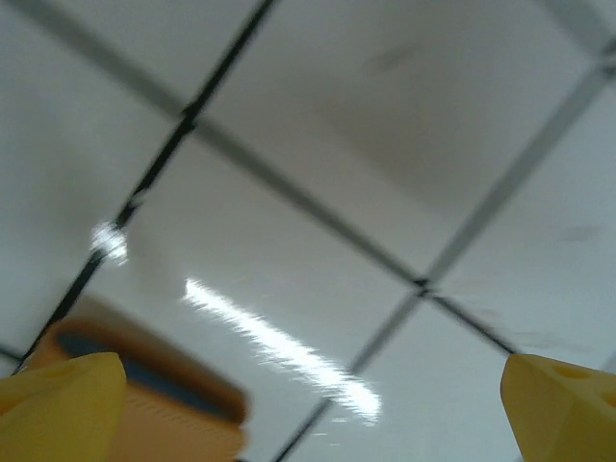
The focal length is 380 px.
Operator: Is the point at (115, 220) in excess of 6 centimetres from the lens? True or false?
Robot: true
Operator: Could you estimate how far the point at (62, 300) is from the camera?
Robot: 12.6 centimetres
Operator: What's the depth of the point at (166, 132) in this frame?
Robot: 11.6 centimetres
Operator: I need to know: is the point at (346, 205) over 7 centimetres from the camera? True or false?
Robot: true
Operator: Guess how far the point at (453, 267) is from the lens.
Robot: 14.1 centimetres
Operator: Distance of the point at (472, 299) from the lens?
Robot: 14.6 centimetres
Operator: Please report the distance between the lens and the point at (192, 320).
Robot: 13.3 centimetres
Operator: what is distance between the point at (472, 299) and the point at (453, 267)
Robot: 1.7 centimetres
